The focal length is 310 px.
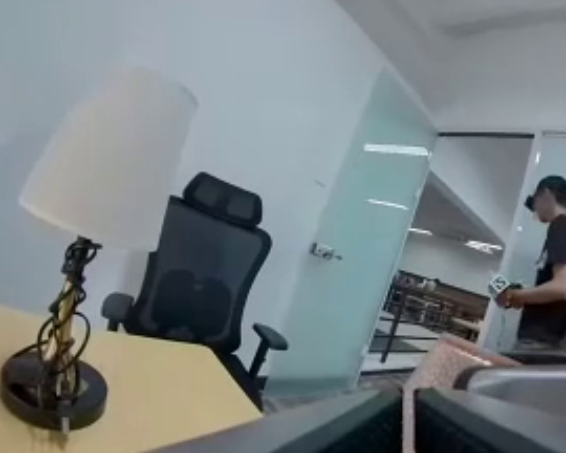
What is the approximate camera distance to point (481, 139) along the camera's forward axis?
85.94 inches

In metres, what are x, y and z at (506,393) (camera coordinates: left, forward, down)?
(-0.078, 0.088, 0.064)

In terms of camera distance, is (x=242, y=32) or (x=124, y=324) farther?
(x=242, y=32)

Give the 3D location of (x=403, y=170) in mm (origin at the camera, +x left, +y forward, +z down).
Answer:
(-899, 2286, -440)

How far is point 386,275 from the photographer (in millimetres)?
2364

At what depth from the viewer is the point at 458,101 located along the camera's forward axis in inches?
90.16

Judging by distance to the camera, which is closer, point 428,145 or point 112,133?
point 112,133

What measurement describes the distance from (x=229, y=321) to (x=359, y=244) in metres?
1.13

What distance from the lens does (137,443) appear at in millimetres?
324

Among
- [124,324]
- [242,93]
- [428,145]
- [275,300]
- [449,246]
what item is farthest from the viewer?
[449,246]

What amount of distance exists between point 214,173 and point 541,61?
2495 millimetres

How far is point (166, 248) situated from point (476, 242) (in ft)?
10.87

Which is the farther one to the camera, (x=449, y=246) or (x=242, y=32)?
(x=449, y=246)

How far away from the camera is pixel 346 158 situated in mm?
2013

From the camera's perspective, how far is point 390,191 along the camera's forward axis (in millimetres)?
2257

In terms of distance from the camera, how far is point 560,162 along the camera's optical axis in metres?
1.49

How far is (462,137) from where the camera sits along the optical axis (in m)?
2.26

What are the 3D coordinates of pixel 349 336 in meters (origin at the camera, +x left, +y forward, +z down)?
(-0.455, 2.245, 0.820)

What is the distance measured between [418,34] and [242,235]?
2246 mm

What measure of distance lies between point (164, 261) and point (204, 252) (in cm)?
16.5

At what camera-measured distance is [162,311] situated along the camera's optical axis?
1313 mm

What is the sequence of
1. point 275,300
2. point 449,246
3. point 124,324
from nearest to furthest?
point 124,324 < point 275,300 < point 449,246

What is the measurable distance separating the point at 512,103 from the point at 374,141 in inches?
45.18
